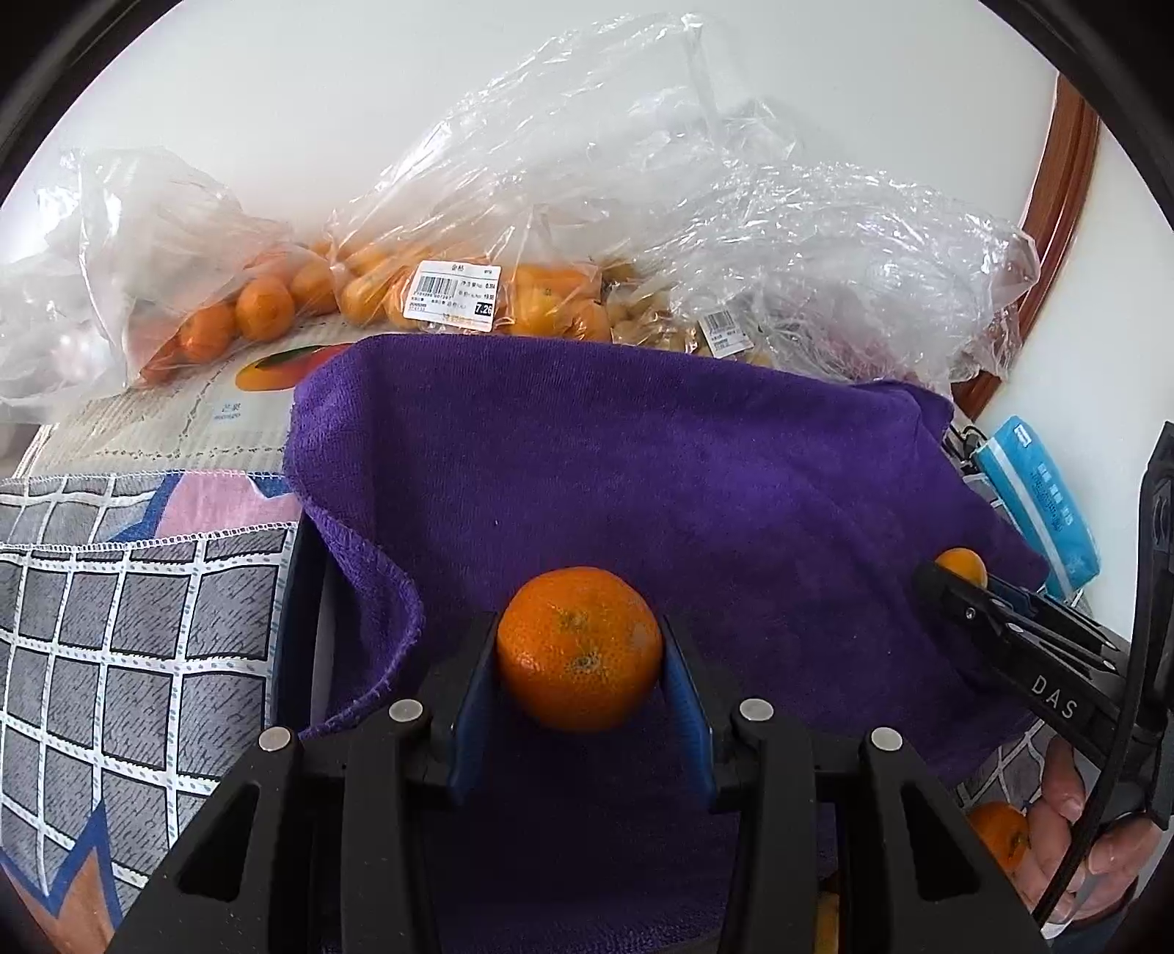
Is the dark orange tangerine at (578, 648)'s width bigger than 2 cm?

yes

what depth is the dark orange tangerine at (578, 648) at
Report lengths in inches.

3.7 in

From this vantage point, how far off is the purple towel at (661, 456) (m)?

0.199 m

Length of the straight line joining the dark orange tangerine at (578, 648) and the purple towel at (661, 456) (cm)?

12.3 cm

